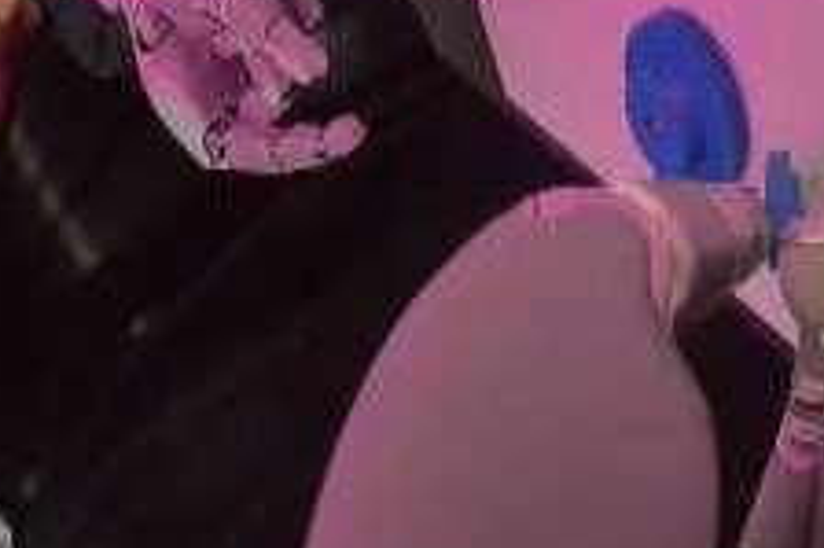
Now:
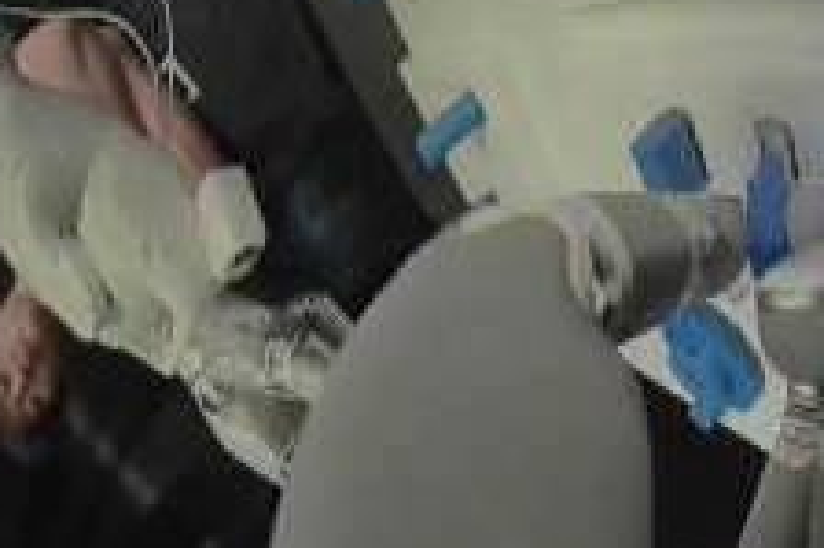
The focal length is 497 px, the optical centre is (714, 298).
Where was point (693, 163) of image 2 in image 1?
out of view
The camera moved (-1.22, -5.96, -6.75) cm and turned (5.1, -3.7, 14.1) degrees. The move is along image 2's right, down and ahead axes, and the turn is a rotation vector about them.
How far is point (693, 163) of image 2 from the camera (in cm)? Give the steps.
In image 1: out of view, so can't triangulate
Depth ≈ 16.1 cm
